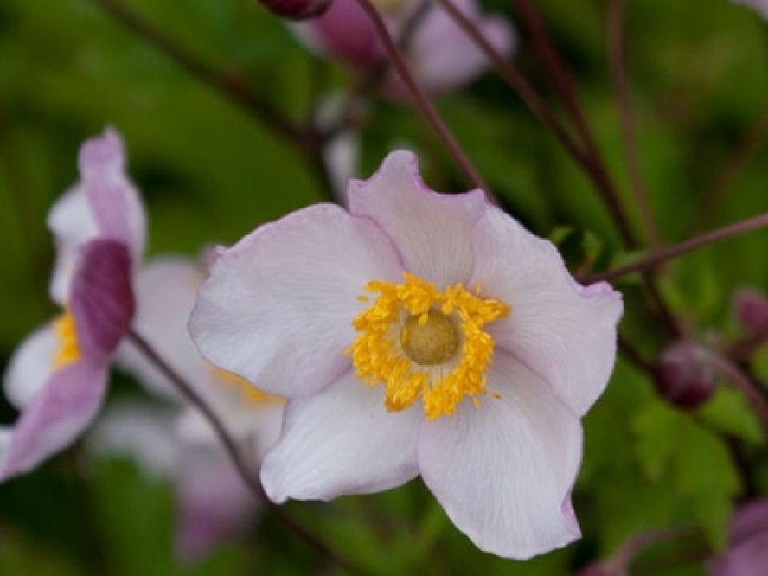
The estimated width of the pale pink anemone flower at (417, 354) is 5 centimetres.
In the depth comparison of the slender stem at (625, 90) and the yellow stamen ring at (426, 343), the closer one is the yellow stamen ring.
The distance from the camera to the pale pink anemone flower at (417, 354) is 30 centimetres.
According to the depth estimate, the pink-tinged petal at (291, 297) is 30 centimetres from the camera.
